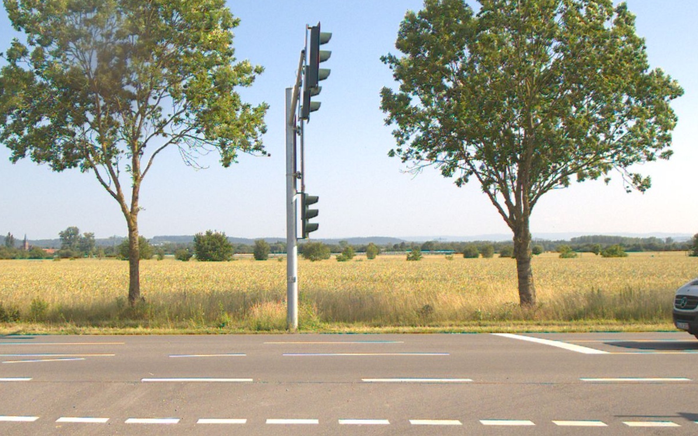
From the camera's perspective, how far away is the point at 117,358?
15.7m

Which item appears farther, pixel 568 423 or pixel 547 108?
pixel 547 108

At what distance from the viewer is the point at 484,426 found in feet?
29.1

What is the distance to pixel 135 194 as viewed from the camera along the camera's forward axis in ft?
108

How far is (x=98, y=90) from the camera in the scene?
115 feet

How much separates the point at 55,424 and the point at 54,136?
28633mm

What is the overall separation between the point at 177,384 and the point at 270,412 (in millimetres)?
2598

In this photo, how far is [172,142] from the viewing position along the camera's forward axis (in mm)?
33651

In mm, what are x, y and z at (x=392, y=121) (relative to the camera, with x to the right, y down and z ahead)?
(1625, -3450, 35773)

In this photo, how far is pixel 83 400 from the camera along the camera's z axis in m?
10.4

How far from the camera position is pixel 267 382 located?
12384 mm

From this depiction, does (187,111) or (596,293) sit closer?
(187,111)

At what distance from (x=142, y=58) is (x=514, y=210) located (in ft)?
46.2

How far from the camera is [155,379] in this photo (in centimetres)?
1261

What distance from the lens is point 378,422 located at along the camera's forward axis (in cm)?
911

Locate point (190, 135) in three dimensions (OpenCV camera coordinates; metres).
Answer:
(-5.74, -2.85, 33.90)

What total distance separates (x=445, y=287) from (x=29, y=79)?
18044 mm

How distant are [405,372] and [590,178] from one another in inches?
1047

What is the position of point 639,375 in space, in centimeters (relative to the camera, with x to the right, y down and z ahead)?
(411, 213, 1360)

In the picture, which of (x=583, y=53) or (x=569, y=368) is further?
(x=583, y=53)

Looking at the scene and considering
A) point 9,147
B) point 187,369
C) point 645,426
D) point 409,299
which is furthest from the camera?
point 409,299

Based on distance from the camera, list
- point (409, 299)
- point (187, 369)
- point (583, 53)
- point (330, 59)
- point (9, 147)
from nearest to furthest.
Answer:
point (187, 369) < point (330, 59) < point (583, 53) < point (9, 147) < point (409, 299)

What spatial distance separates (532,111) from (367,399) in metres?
23.4
